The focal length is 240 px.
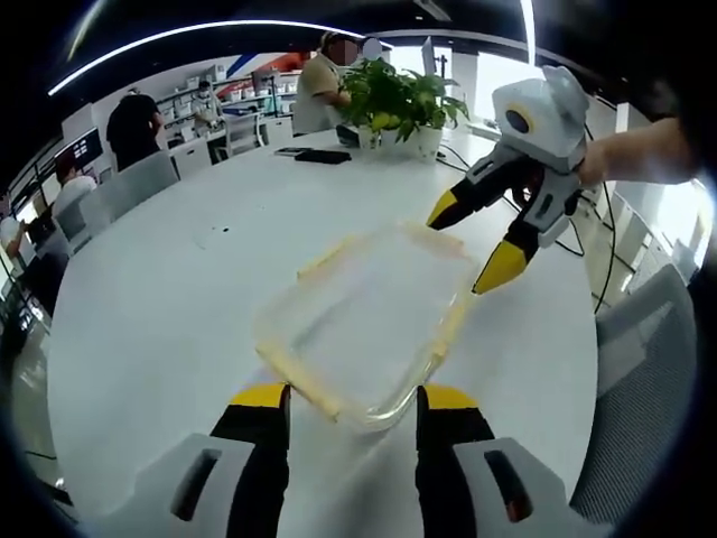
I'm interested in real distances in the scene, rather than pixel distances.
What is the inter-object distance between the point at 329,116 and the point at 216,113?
12.701 ft

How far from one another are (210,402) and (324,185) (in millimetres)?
453

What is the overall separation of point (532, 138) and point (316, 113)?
1422 millimetres

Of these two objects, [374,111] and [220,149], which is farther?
[220,149]

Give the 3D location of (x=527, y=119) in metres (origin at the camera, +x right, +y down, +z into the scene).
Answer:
(0.122, -0.112, 0.106)

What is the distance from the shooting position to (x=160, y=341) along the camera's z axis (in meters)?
0.198

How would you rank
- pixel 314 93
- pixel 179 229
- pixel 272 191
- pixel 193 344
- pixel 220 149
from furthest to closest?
pixel 220 149 → pixel 314 93 → pixel 272 191 → pixel 179 229 → pixel 193 344

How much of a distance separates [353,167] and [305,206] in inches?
9.82

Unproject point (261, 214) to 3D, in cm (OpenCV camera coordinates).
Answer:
(-16.8, -11.3, 39.4)

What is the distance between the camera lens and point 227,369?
186mm

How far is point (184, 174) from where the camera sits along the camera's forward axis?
6.903ft

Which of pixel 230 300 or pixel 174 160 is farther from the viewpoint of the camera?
pixel 174 160

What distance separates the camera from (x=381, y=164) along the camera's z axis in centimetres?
60.6

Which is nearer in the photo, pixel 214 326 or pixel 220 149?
pixel 214 326

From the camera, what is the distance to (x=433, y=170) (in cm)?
58.4

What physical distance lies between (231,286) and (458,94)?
6040 mm

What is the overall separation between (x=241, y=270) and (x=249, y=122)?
3.266 metres

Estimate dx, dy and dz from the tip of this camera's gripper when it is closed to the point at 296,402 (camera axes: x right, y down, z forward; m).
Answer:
(-0.045, 0.050, 0.044)

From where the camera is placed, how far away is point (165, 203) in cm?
50.6

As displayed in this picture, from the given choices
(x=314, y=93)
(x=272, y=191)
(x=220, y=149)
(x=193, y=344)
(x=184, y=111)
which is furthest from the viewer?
(x=184, y=111)

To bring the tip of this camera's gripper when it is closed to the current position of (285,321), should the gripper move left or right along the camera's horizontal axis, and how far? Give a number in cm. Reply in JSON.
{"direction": "left", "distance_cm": 6.5}

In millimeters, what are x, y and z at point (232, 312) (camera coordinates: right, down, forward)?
(-135, 38, 235)

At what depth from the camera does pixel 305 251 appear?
1.023 feet

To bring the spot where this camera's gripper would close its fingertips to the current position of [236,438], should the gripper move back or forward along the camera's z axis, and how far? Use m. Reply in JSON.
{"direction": "back", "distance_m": 0.066}

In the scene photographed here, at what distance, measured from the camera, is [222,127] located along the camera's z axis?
251.6 cm

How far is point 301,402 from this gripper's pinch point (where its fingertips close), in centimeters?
7.8

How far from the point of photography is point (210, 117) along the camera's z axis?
10.103 ft
